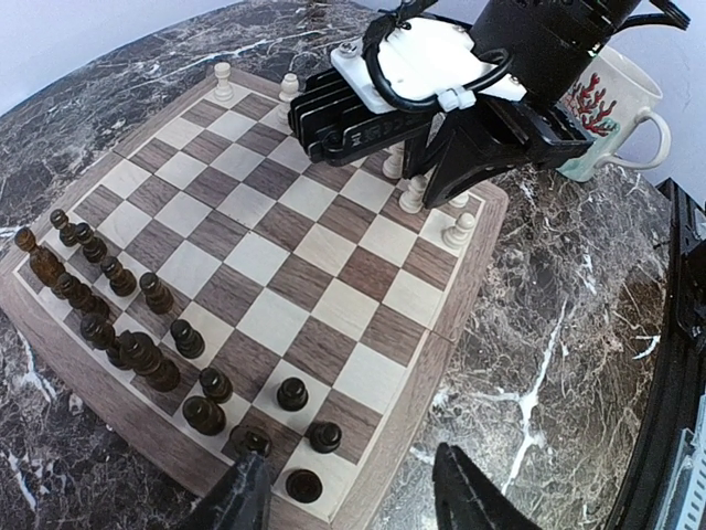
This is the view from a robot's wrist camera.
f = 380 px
Say whether the chessboard at x=295, y=262 is left of the gripper.
Answer: yep
Say whether the patterned mug at x=613, y=96 is left of the gripper.
Answer: nope
How far must the jaws travel forward to reach the level of the chessboard at x=295, y=262, in m? Leave out the unit.
Answer: 0.144
How much do I need to move up or down, in my own frame, to center the gripper on the patterned mug at x=613, y=96, in m? Leave out the unit. Positive means down.
Answer: -0.123
how far do the fingers have to go forward to get to the patterned mug at x=613, y=96
[m] Leave out the unit.
Answer: 0.244
